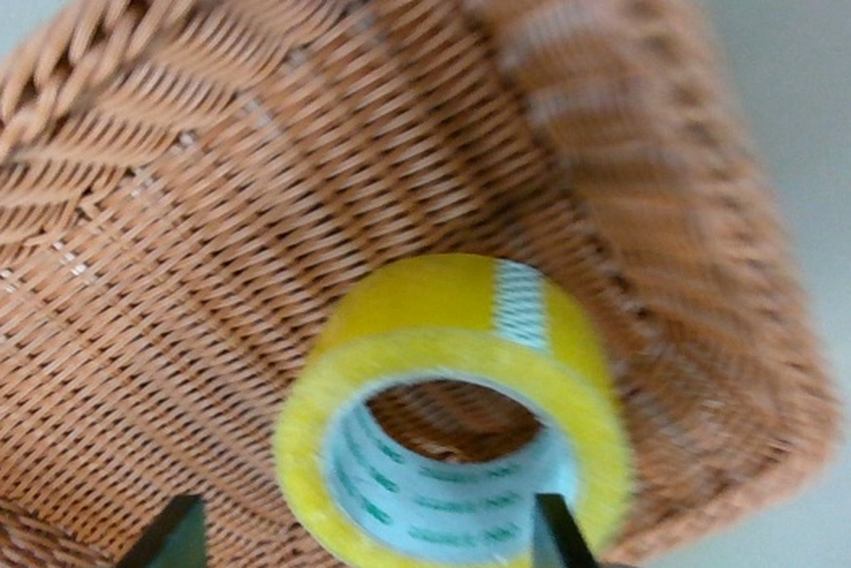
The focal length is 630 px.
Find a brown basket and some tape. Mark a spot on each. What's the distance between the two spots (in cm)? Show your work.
Brown basket: pixel (324, 83), depth ≈ 18.4 cm
Tape: pixel (427, 525), depth ≈ 22.4 cm
Offset in the image plane ≈ 14.9 cm
Depth offset = 22.4 - 18.4 = 4.0 cm
Straight-line distance = √(offset in the image plane² + depth offset²) = √(14.9² + 4.0²) = 15.4 cm
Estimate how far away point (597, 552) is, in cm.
20.4
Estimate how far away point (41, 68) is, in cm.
12.6
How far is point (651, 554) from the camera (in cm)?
22.2
